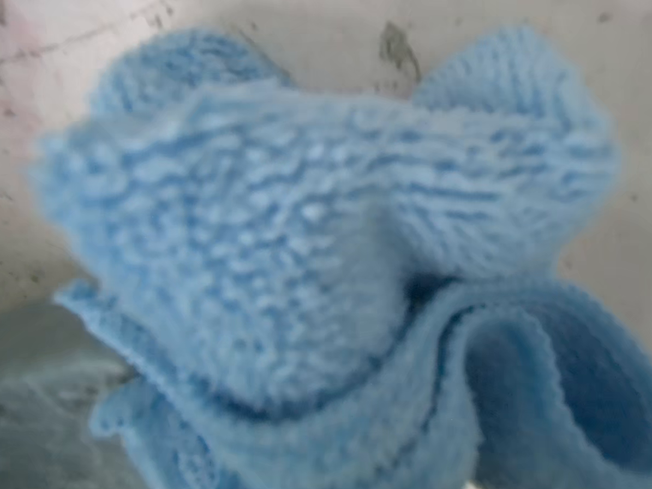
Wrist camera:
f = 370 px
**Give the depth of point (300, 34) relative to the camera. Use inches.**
2.9 inches.

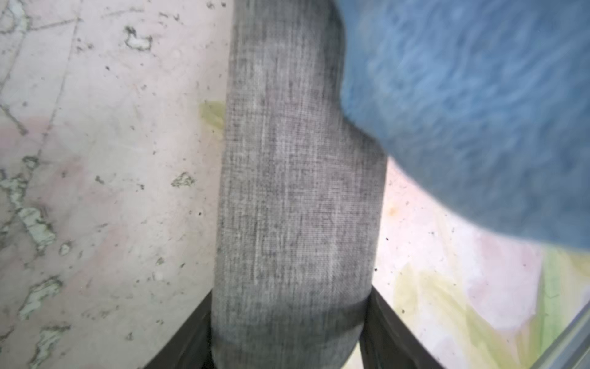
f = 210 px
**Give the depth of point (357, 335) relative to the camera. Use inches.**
3.1 inches.

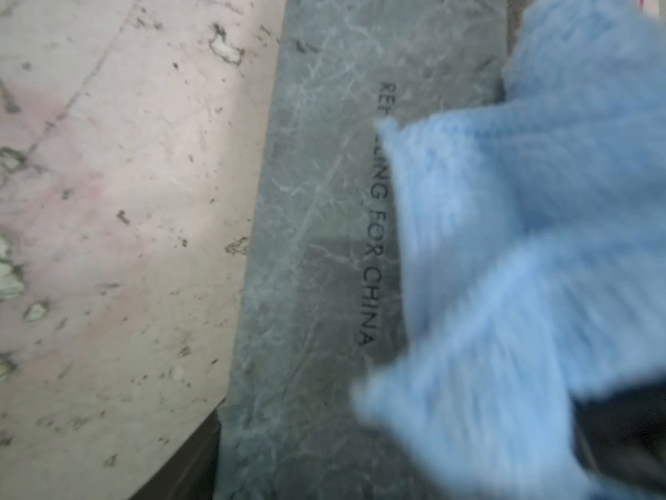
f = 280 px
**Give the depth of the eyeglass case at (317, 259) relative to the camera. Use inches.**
2.8 inches.

